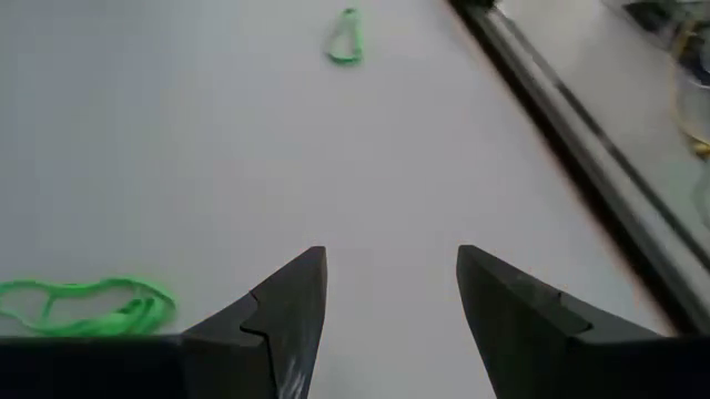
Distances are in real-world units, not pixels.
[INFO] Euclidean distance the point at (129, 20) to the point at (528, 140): 0.377 metres
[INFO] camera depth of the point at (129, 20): 0.318 metres
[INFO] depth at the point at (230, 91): 0.301 metres
